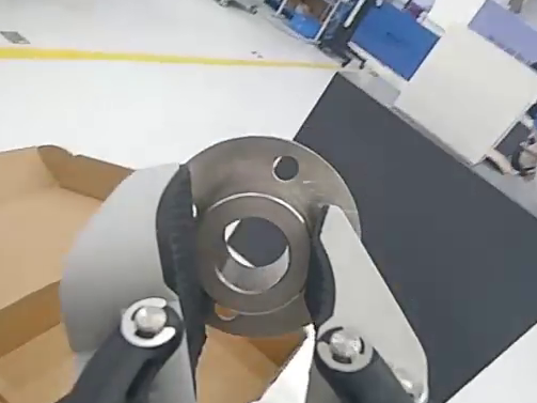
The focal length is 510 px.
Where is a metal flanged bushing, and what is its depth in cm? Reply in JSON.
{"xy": [243, 180], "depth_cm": 13.3}
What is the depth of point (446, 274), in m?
1.243
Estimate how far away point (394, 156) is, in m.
1.220
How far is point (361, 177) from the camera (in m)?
1.273
